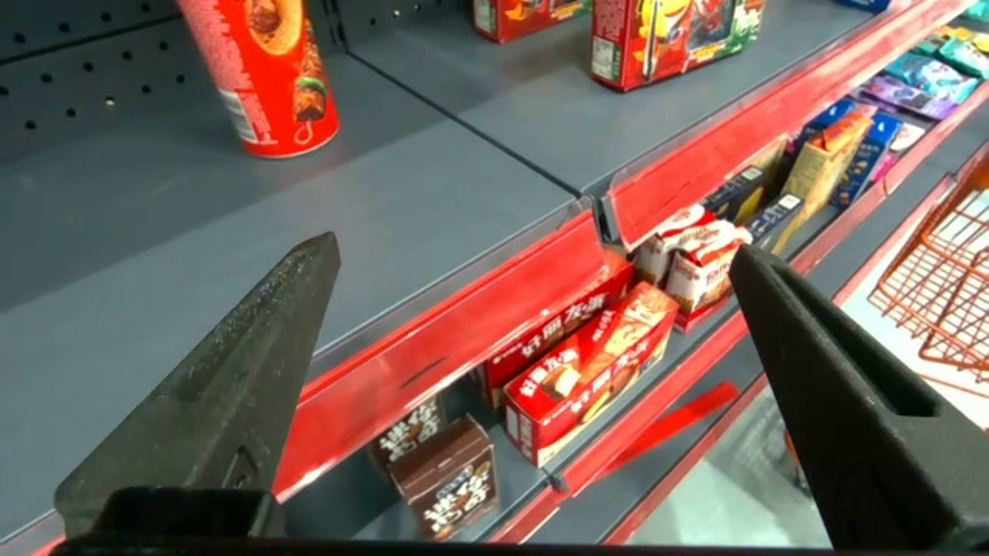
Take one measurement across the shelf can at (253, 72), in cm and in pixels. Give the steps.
Real size ≈ 6.1 cm
Edge pixels: (216, 84), (318, 52)
Size in the image = √((318 - 216)² + (84 - 52)²) = 107 px
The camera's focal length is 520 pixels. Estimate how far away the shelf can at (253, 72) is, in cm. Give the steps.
Distance = focal length · real size / size in the image = 520 · 6.1 / 107 = 29.6 cm
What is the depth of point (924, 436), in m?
0.075
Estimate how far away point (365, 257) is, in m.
0.268
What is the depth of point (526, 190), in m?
0.298
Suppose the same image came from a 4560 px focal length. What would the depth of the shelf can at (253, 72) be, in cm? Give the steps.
Distance = focal length · real size / size in the image = 4560 · 6.1 / 107 = 260.0 cm
